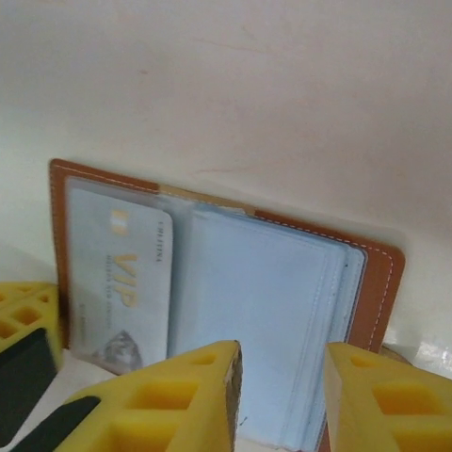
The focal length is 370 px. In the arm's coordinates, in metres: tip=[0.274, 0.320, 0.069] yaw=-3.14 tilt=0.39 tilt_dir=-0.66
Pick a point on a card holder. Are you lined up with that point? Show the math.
Card holder: pixel (364, 267)
Spot straight below the gripper: (323, 285)
Offset right in the picture ≈ 0.015 m
Offset up in the picture ≈ 0.008 m
Picture right, in the arm's axes = (cos(yaw), sin(yaw)) = (cos(-3.14), sin(-3.14)) = (-1.000, -0.002)
Picture up, in the arm's axes = (-sin(yaw), cos(yaw)) = (0.002, -1.000)
Move = offset right * picture right + offset up * picture up = 0.015 * (-1.000, -0.002) + 0.008 * (0.002, -1.000) = (-0.015, -0.008) m
Goal = tip + move = (0.274, 0.320) + (-0.015, -0.008) = (0.259, 0.312) m
Length of the move = sqrt((-0.015)^2 + (-0.008)^2) = 0.017 m
Lined up (within 0.02 m)? 0.017 < 0.02, so yes
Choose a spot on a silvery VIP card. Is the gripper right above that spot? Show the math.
Silvery VIP card: pixel (120, 239)
Spot straight below the gripper: (323, 285)
Offset right in the picture ≈ -0.097 m
Offset up in the picture ≈ 0.008 m
Picture right, in the arm's axes = (cos(yaw), sin(yaw)) = (cos(-3.14), sin(-3.14)) = (-1.000, -0.002)
Picture up, in the arm's axes = (-sin(yaw), cos(yaw)) = (0.002, -1.000)
Move = offset right * picture right + offset up * picture up = -0.097 * (-1.000, -0.002) + 0.008 * (0.002, -1.000) = (0.097, -0.008) m
Goal = tip + move = (0.274, 0.320) + (0.097, -0.008) = (0.371, 0.312) m
Length of the move = sqrt(0.097^2 + (-0.008)^2) = 0.097 m
Lined up (within 0.02 m)? 0.097 >= 0.02, so no
